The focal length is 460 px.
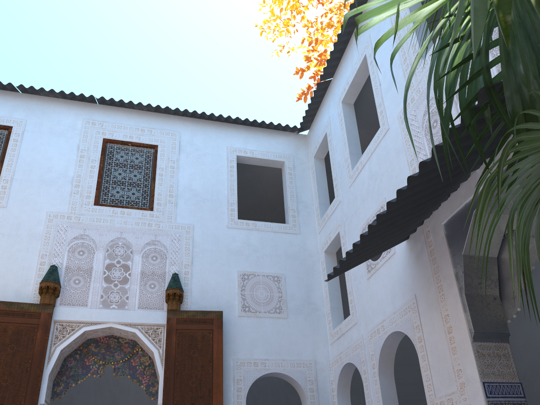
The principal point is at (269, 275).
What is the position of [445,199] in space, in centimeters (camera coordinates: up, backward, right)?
(52, -315, 120)

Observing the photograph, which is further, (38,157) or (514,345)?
(514,345)

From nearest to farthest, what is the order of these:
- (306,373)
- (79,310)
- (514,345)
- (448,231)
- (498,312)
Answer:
(498,312) < (448,231) < (79,310) < (306,373) < (514,345)

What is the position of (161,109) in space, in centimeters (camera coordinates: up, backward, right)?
(212, -592, -139)

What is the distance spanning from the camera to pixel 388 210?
2.52 meters

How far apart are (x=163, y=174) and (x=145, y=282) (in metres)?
1.45

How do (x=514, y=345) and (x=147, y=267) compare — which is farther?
(x=514, y=345)

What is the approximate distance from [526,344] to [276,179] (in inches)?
174

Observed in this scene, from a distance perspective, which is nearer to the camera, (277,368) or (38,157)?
(277,368)

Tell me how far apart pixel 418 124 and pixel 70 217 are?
3.66 metres

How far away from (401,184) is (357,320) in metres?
1.38

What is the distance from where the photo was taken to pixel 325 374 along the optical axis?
196 inches

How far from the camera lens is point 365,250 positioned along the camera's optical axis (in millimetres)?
3190

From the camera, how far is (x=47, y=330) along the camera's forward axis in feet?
14.4

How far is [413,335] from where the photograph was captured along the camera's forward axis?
3.49m

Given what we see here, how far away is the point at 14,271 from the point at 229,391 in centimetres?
247

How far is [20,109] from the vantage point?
5466 mm

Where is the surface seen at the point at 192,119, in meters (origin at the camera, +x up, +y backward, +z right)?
(2.04, -6.05, -1.02)

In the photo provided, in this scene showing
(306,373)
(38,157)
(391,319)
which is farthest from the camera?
(38,157)

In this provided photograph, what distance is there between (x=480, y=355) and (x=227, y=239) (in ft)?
10.7

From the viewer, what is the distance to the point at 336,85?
5.44 metres

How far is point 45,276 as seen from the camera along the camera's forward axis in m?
4.59

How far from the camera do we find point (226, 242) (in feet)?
17.6
